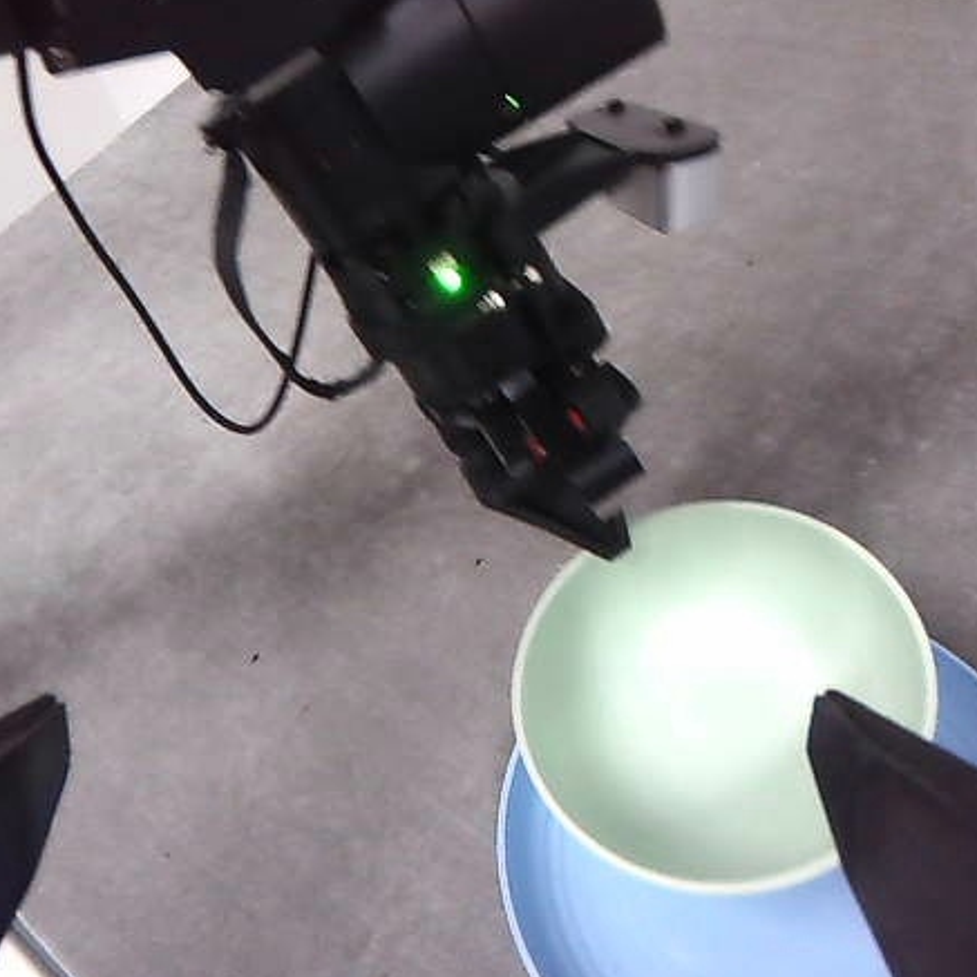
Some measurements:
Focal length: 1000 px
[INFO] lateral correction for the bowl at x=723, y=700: Right by 10.4 cm.
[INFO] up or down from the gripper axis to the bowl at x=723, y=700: Down.
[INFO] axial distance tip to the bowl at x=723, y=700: 21.2 cm.
